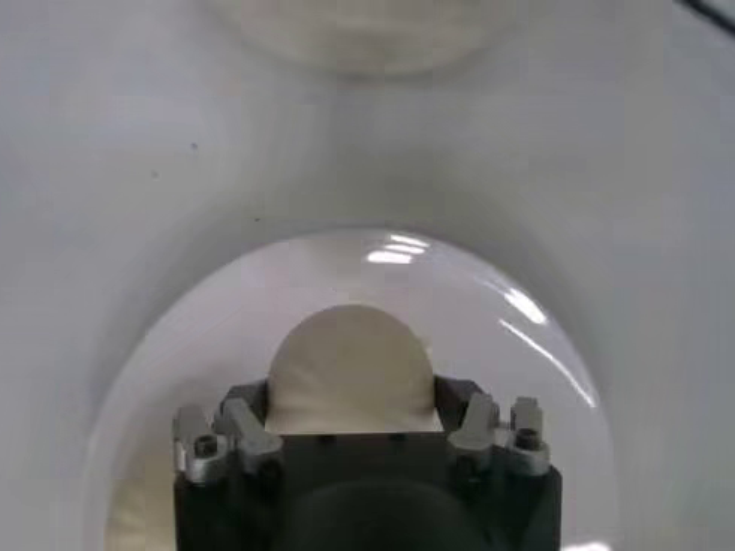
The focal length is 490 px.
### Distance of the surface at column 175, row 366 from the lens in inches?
11.0 in

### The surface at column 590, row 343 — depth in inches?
13.3 in

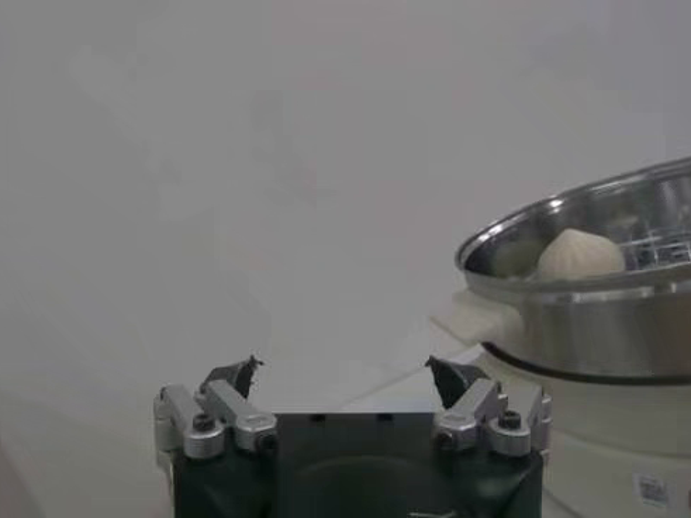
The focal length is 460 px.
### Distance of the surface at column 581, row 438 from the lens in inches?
13.6 in

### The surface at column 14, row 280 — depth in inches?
22.7 in

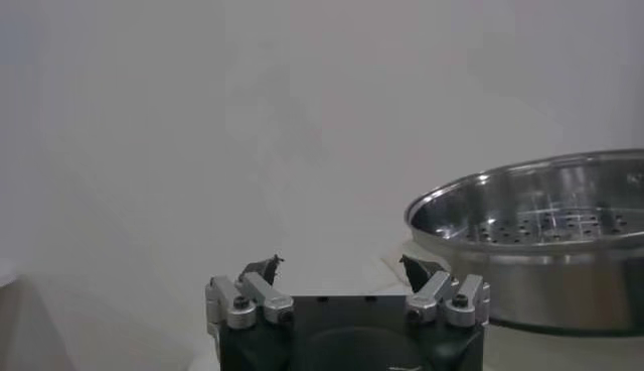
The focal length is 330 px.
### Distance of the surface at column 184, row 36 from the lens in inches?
22.0 in

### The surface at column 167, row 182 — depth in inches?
23.3 in

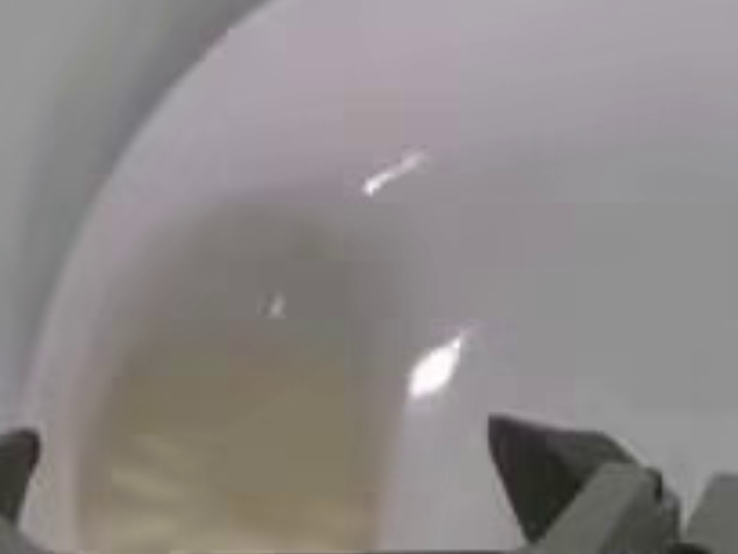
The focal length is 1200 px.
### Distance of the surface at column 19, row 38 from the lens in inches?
12.7 in

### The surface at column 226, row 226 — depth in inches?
12.4 in

